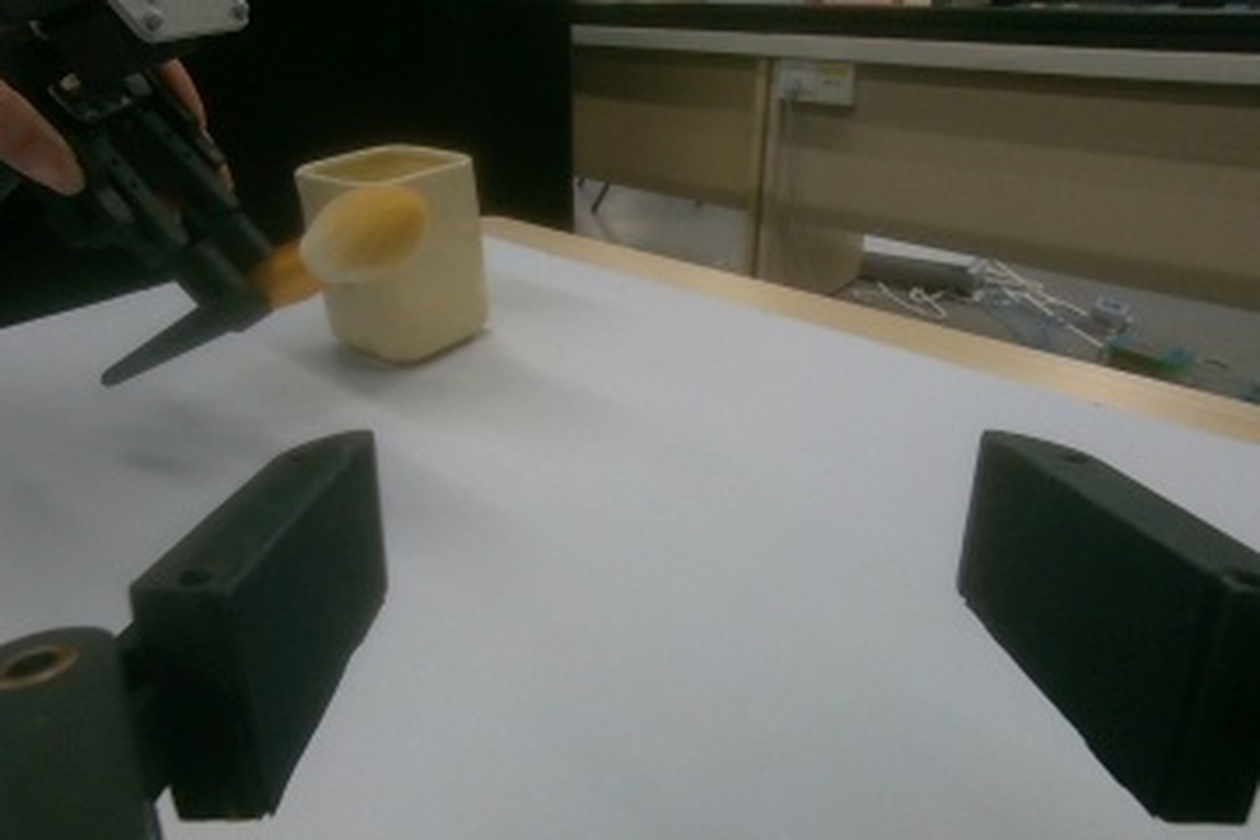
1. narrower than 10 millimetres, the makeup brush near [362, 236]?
No.
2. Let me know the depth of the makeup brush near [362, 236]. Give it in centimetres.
Around 30.5 centimetres.
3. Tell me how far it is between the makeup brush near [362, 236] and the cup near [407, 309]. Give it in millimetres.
Around 129 millimetres.
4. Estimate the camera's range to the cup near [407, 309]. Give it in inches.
Around 17.0 inches.
